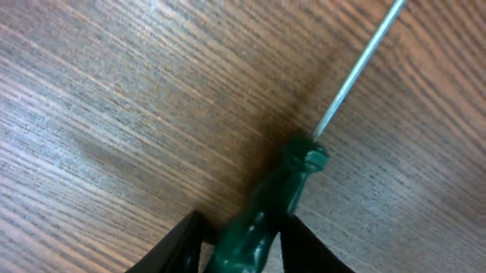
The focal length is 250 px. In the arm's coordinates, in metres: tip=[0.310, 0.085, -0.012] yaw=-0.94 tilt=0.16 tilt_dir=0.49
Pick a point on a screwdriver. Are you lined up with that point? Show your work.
Screwdriver: pixel (269, 205)
Going straight down, the gripper lands at: (241, 224)
Error right in the picture ≈ 0.010 m
Error up in the picture ≈ 0.014 m
Picture right, in the arm's axes = (cos(yaw), sin(yaw)) = (cos(-0.94), sin(-0.94)) = (0.590, -0.808)
Picture up, in the arm's axes = (-sin(yaw), cos(yaw)) = (0.808, 0.590)
Move = error right × picture right + error up × picture up = 0.010 × (0.590, -0.808) + 0.014 × (0.808, 0.590) = (0.017, 0.000) m
Goal = tip + move = (0.310, 0.085) + (0.017, 0.000) = (0.327, 0.085) m
Length of the move = √(0.017² + 0.000²) = 0.017 m
Lined up (within 0.02 m)? 0.017 < 0.02, so yes
